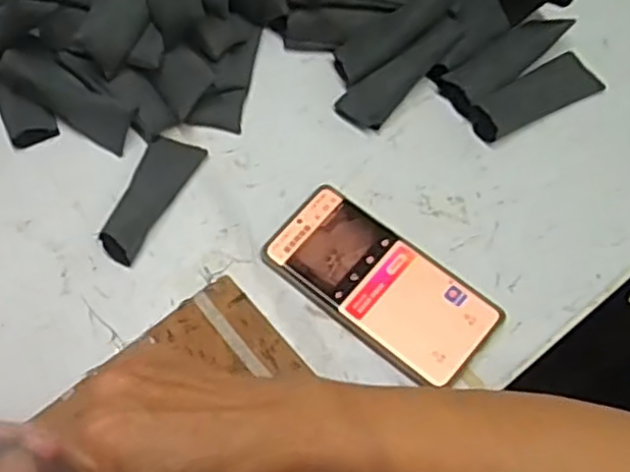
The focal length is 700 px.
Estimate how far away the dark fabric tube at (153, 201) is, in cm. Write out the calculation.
Edges: (186, 143), (108, 256)
Real size across the line of sight ≈ 9.8 cm
Size in pixels = sqrt((186 - 108)^2 + (256 - 143)^2) = 137 px
Depth = focal length * real size / size in pixels = 700 * 9.8 / 137 = 50.1 cm
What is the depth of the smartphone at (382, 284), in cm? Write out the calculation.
Edges: (290, 217), (471, 358)
Real size across the line of sight ≈ 15.9 cm
Size in pixels = sqrt((471 - 290)^2 + (358 - 217)^2) = 229 px
Depth = focal length * real size / size in pixels = 700 * 15.9 / 229 = 48.6 cm
